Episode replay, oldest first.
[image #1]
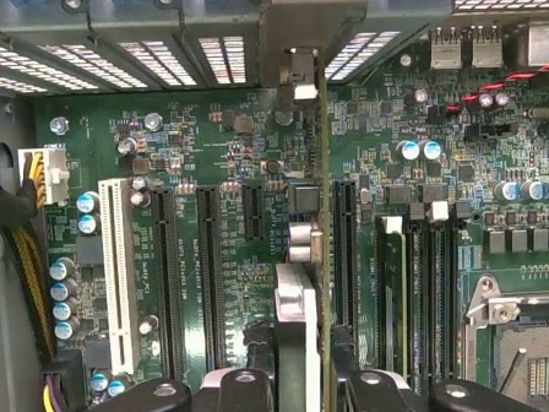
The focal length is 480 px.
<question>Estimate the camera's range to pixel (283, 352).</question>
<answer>13.3cm</answer>
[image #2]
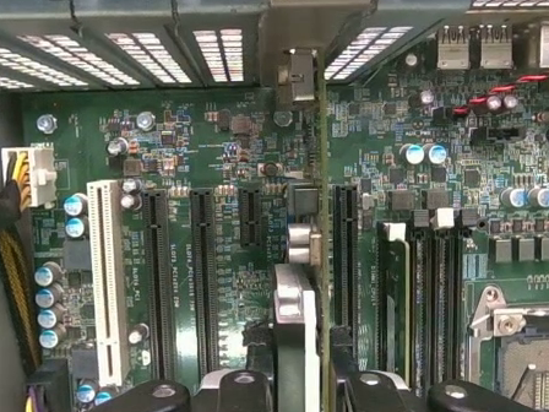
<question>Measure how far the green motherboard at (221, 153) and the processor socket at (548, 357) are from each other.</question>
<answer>17.6cm</answer>
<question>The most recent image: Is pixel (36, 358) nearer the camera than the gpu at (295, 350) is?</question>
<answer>Nope</answer>
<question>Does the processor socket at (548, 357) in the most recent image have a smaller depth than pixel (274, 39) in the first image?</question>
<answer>Nope</answer>
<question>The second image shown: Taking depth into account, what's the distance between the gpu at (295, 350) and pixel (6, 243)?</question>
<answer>12.5cm</answer>
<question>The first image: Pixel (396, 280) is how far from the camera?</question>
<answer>20.3cm</answer>
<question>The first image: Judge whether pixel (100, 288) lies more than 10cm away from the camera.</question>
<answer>Yep</answer>
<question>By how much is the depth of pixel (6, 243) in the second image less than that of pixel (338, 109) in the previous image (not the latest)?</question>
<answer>3.1cm</answer>
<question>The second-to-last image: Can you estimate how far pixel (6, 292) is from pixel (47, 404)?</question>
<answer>4.8cm</answer>
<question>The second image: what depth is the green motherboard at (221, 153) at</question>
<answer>20.7cm</answer>
